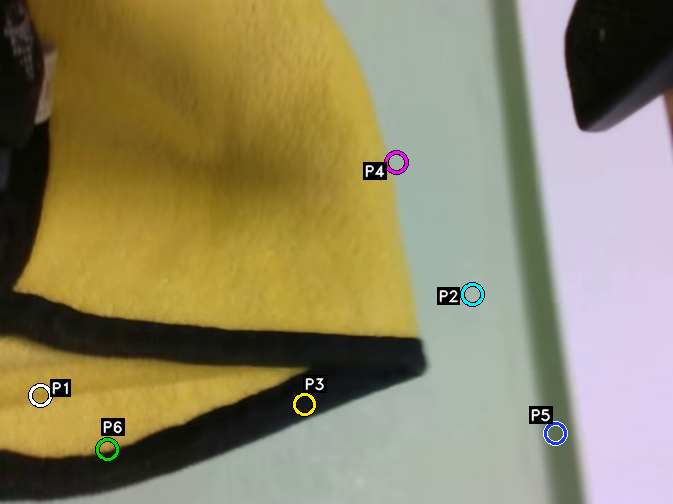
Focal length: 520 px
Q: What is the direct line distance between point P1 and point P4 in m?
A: 0.157
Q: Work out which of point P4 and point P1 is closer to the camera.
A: point P1
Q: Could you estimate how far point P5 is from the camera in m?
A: 0.217
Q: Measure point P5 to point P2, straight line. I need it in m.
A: 0.066
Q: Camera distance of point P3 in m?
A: 0.178
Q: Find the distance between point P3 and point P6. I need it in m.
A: 0.062
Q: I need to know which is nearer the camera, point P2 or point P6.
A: point P6
